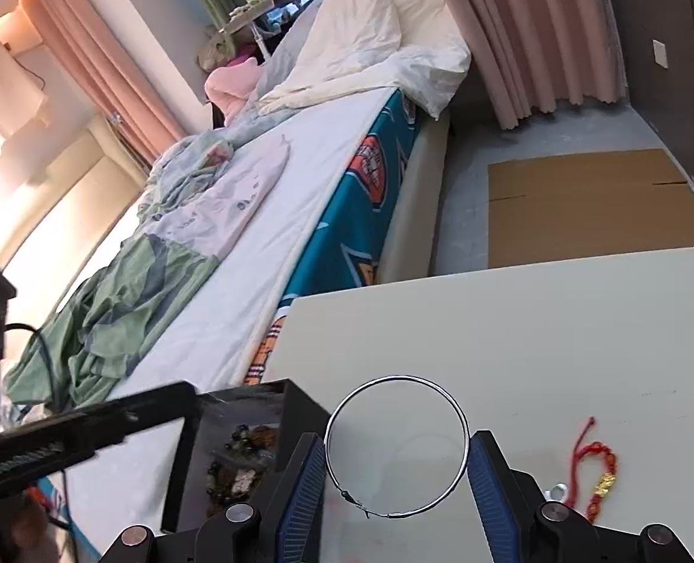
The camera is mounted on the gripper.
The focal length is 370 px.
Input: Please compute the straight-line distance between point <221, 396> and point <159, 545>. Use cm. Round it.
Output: 21 centimetres
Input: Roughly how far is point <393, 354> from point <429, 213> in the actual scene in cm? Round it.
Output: 69 centimetres
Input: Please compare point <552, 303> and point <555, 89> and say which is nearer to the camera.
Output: Point <552, 303>
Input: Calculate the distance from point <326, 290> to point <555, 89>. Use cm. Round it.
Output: 140 centimetres
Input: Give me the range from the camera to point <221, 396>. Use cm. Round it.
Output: 26 centimetres
